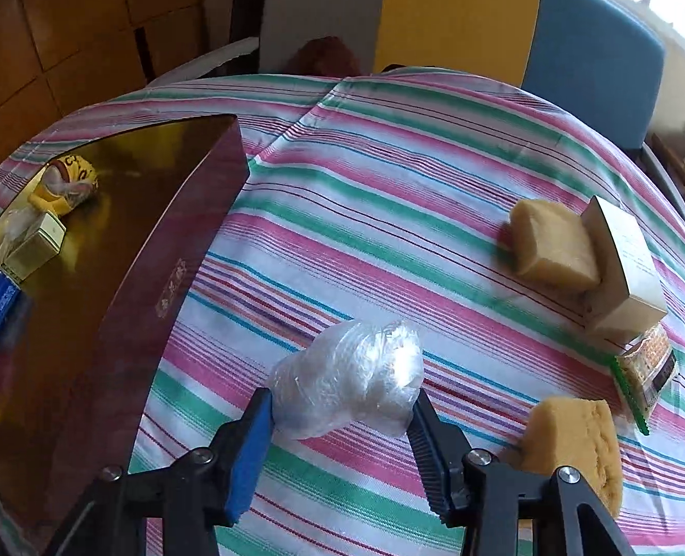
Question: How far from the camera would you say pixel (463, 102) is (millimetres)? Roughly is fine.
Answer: 286 mm

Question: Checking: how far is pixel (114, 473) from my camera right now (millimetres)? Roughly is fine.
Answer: 55 mm

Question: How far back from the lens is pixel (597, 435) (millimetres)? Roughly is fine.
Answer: 104 mm

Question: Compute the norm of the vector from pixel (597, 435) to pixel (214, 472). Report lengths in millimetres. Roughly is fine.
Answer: 167 mm

